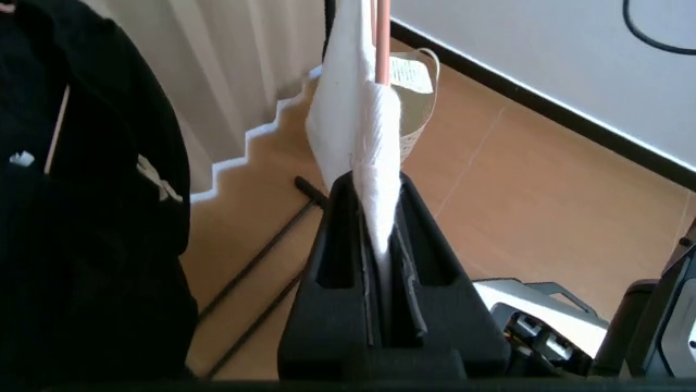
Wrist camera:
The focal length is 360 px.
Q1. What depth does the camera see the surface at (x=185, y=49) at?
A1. About 37.4 inches.

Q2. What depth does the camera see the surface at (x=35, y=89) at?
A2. About 13.9 inches.

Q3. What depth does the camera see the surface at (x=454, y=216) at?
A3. About 56.1 inches.

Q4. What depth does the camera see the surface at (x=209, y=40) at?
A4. About 39.1 inches.

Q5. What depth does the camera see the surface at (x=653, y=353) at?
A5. About 14.6 inches.

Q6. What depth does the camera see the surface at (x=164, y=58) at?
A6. About 36.1 inches.

